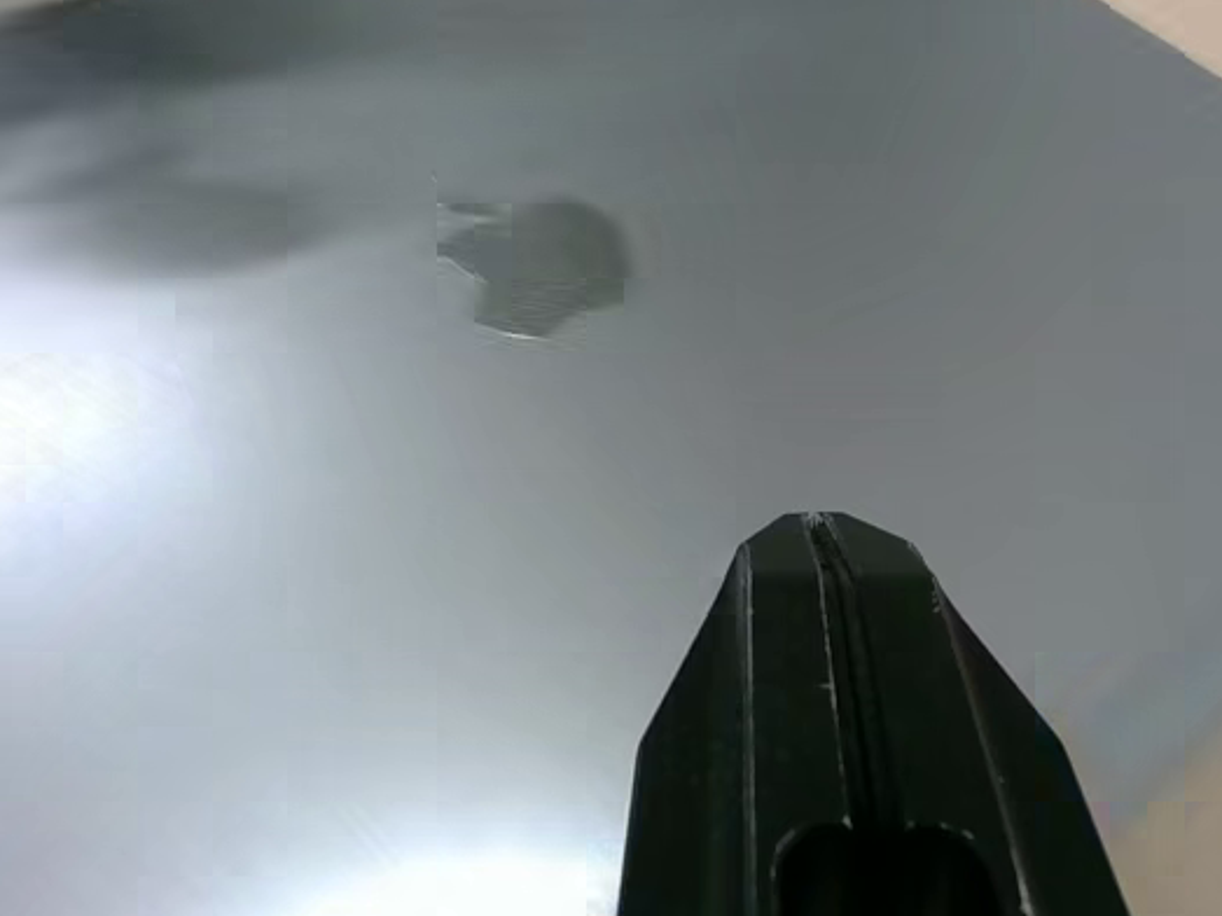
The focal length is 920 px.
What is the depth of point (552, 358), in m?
0.13
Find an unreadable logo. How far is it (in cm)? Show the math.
Pixel: (531, 269)
Endpoints: (461, 268), (629, 268)
Span in pixels = 629 - 461 = 168 px
True span ≈ 2.7 cm
Distance from the camera = focal length × true span / span in pixels = 920 × 2.7 / 168 = 14.8 cm
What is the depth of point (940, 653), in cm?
7.0
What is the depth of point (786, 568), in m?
0.08
